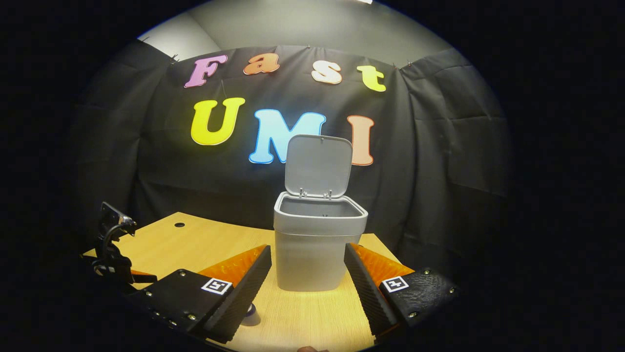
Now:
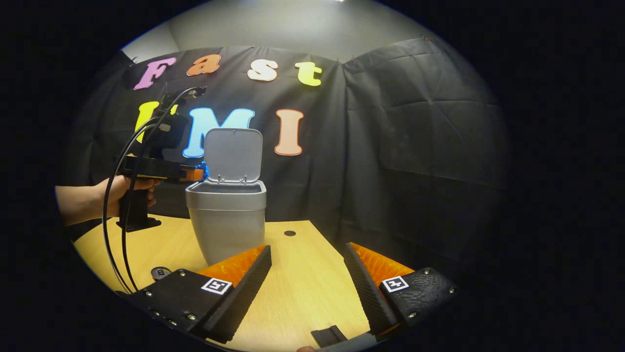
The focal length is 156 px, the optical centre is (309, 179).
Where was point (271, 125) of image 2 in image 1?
[343, 132]
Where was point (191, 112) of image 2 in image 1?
[256, 114]
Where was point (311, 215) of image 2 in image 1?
[376, 229]
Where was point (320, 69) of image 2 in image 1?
[381, 73]
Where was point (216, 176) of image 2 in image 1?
[297, 189]
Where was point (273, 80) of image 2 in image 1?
[339, 83]
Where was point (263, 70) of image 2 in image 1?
[327, 72]
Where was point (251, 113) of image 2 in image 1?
[322, 118]
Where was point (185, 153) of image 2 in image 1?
[252, 158]
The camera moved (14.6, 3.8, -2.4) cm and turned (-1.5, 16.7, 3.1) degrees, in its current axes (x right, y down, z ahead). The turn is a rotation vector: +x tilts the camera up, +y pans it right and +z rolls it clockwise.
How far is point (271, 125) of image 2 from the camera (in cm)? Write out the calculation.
Match in image 1: (343, 132)
Lens distortion: too large to triangulate
Depth ≈ 79.4 cm
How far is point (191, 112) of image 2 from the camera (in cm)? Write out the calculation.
Match in image 1: (256, 114)
Lens distortion: too large to triangulate
Depth ≈ 58.8 cm
